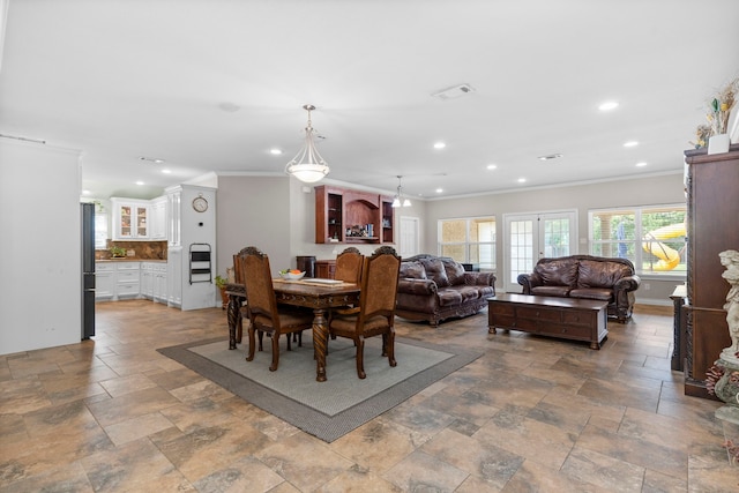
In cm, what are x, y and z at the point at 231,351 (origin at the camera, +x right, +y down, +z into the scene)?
(-152, 116, 400)

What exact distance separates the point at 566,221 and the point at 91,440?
8648mm

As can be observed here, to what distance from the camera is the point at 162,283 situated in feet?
24.6

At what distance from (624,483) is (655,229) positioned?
23.0 ft

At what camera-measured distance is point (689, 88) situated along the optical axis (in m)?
3.20

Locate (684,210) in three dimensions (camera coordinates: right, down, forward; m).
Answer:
(5.97, -0.68, 6.86)

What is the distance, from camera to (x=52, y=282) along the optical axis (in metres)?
4.31

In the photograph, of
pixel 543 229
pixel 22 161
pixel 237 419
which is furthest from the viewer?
pixel 543 229

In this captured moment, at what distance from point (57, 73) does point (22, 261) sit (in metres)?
2.46

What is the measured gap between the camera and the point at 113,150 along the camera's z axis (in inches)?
204

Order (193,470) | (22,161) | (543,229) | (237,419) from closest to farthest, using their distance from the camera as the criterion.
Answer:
(193,470), (237,419), (22,161), (543,229)

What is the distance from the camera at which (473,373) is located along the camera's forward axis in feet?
10.8

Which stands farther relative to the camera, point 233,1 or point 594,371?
point 594,371

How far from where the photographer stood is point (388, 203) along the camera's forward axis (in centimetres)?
868

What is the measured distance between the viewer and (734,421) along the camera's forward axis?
2.20 m

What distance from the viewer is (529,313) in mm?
4508

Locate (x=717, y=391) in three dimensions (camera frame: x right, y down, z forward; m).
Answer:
(2.27, 0.95, 2.36)

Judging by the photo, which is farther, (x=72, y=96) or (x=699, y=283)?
(x=72, y=96)

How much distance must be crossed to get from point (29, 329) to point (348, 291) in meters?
3.85

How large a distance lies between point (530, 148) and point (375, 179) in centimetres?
314

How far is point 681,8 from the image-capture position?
2141 millimetres

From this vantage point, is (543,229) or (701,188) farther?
(543,229)

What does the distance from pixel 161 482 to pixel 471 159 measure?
5.56 meters
